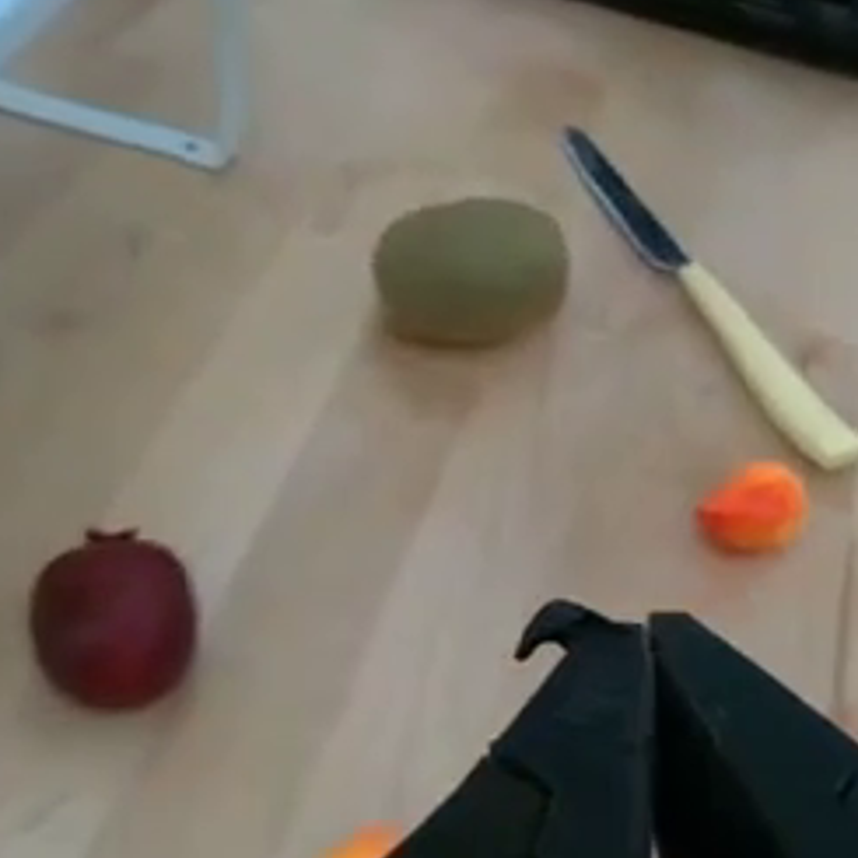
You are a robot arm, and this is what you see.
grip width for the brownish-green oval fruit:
68 millimeters.
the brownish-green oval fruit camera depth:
403 millimeters.
